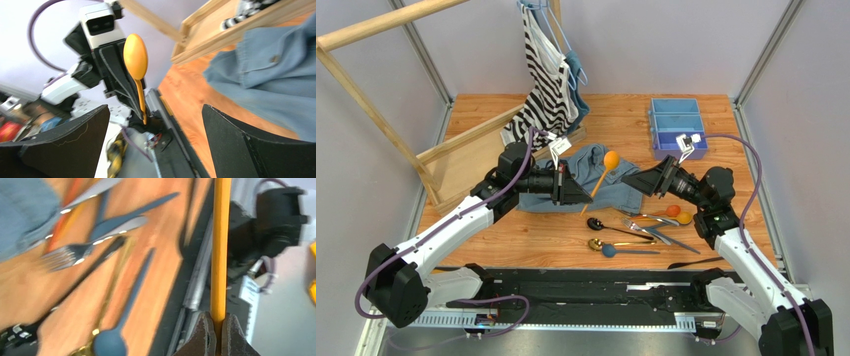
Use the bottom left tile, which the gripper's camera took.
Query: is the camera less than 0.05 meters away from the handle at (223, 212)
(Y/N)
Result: N
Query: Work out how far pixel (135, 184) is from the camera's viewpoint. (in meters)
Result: It's 0.485 meters away.
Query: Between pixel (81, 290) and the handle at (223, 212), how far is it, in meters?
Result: Approximately 0.291 meters.
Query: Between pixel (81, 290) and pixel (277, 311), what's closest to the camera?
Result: Pixel (81, 290), I think.
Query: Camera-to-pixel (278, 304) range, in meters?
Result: It's 0.588 meters away.
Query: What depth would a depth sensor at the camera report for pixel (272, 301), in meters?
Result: I'd say 0.578 meters.
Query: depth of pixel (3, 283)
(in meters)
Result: 0.344 meters from the camera.
